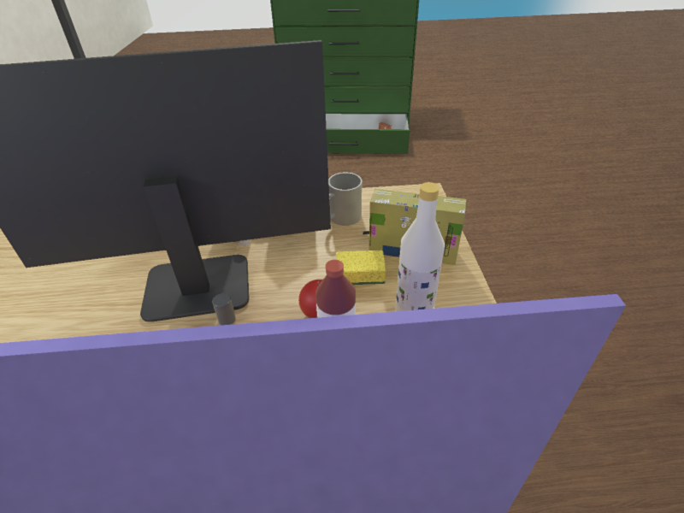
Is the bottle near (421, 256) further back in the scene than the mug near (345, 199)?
No.
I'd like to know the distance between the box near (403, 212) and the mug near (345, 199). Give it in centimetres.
18.1 centimeters.
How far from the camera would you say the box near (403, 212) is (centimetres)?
96.9 centimeters.
